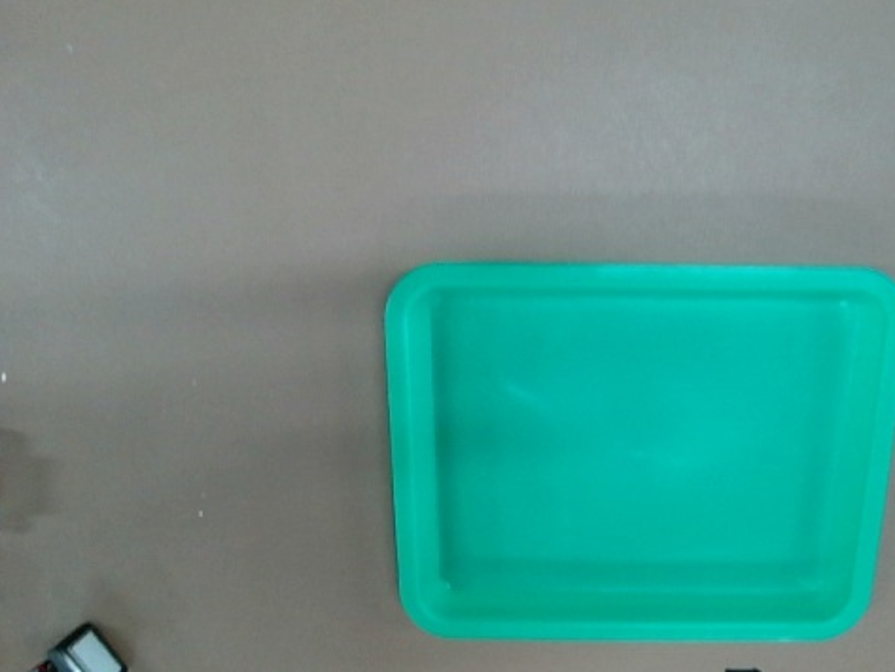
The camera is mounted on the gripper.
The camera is 19 in above the tabletop.
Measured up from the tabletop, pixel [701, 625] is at 1 in.
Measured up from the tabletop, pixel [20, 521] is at 0 in.
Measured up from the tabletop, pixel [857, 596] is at 1 in.
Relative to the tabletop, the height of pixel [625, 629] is 1 in.
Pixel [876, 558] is 1 in above the tabletop.
